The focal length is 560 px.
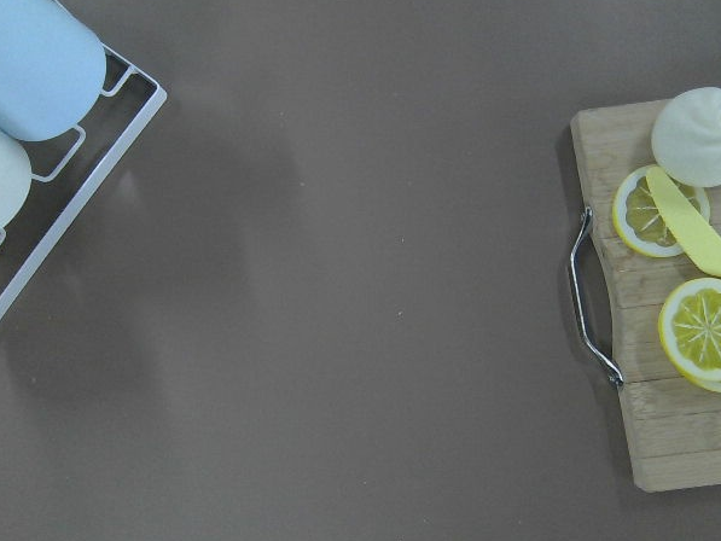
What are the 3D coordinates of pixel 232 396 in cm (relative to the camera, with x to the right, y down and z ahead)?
(-8.3, 8.2, 36.5)

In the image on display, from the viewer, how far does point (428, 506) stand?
34.8 cm

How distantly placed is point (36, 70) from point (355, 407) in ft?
0.86

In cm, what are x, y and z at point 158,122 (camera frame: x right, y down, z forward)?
(-14.2, -10.4, 39.5)

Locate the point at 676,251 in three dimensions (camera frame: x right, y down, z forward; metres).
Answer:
(0.193, -0.011, 0.343)

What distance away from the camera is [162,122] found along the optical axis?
39.5 centimetres

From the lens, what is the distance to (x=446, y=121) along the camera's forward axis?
0.38 m

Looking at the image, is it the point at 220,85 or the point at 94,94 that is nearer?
the point at 94,94

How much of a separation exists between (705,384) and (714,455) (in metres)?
0.04

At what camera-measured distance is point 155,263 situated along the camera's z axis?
14.99 inches

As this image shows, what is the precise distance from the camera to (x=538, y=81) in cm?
38.3

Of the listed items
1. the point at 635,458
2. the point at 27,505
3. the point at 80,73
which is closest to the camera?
the point at 80,73

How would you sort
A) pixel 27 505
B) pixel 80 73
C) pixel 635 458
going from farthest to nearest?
pixel 27 505 > pixel 635 458 > pixel 80 73

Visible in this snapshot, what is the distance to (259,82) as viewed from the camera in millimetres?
395

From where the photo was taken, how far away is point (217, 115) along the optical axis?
394 millimetres

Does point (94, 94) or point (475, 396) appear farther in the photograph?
point (475, 396)

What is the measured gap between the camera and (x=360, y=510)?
1.147 feet

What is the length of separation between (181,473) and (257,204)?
18.3cm

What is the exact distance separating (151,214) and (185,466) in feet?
0.56

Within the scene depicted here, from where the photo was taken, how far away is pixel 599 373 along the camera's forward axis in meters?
0.35

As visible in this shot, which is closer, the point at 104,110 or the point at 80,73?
the point at 80,73

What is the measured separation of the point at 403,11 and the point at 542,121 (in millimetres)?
124

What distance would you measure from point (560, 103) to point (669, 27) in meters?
0.09
